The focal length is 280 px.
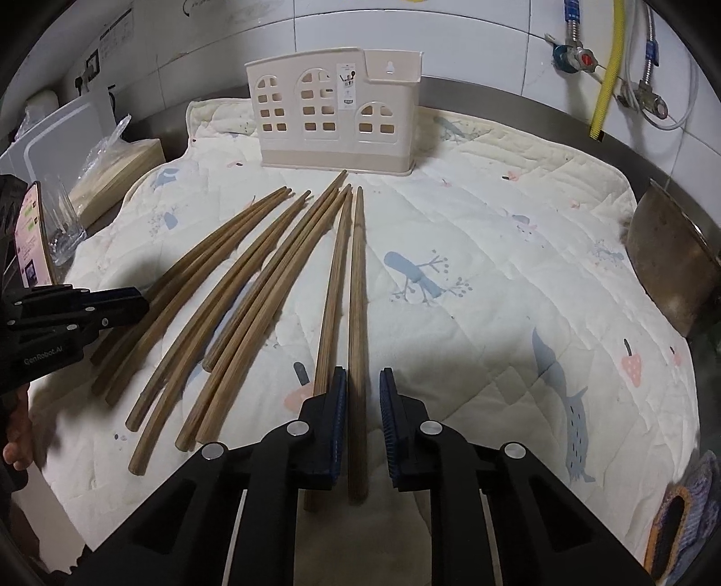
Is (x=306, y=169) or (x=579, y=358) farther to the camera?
(x=306, y=169)

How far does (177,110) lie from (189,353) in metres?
0.523

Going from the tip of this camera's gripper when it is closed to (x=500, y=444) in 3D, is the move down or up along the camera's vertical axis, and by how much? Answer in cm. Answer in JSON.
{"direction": "down", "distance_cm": 2.6}

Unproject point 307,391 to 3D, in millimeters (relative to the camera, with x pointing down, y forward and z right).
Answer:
(39, 123, -24)

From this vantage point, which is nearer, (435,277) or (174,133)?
(435,277)

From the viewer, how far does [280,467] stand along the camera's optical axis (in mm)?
58

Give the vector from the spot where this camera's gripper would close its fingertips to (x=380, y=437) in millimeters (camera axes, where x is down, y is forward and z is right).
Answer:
(20, -19, 8)

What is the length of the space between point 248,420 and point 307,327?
5.9 cm

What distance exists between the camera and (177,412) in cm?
11.2

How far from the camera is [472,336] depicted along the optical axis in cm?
14.2

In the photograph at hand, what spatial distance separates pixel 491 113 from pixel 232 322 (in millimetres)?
382

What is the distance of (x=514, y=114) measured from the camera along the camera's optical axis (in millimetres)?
260

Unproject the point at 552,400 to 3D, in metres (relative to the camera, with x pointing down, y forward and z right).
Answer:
(0.049, 0.113, 0.100)

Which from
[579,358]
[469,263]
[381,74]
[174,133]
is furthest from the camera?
[174,133]

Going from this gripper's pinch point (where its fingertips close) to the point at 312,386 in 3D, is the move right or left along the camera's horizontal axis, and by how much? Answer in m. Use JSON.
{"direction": "left", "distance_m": 0.023}

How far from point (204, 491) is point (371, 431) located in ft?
0.255

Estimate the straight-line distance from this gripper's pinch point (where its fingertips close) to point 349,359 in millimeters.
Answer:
13

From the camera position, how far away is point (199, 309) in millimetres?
151

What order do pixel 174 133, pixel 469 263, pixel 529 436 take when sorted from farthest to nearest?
pixel 174 133 → pixel 469 263 → pixel 529 436

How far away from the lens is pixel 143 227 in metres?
0.233

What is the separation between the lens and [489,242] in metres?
0.198

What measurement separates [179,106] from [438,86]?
0.462m

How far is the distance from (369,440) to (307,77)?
307mm

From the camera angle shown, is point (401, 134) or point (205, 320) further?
point (401, 134)

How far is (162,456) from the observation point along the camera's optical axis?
0.095m

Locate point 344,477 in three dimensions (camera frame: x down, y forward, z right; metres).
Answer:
(0.070, 0.098, -0.006)

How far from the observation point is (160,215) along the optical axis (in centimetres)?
24.5
